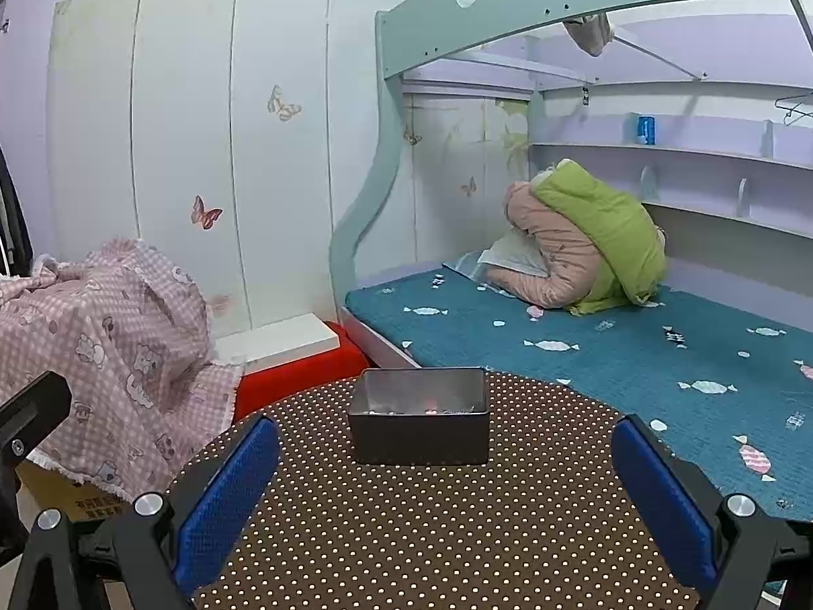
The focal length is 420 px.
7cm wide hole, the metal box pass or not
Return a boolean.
false
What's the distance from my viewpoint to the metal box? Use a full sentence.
The distance from the camera to the metal box is 39.7cm.
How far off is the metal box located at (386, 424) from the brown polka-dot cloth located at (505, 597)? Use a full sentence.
distance from the brown polka-dot cloth located at (505, 597) to the metal box located at (386, 424) is roughly 20.4cm
